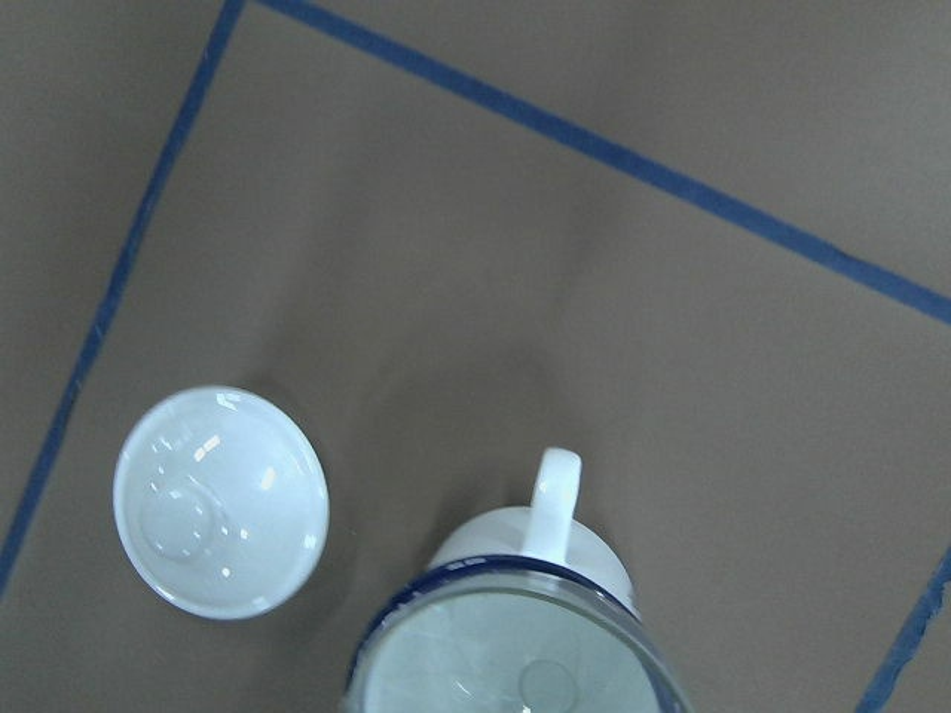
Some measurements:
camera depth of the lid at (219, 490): 12.4 inches
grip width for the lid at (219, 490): 4.0 inches
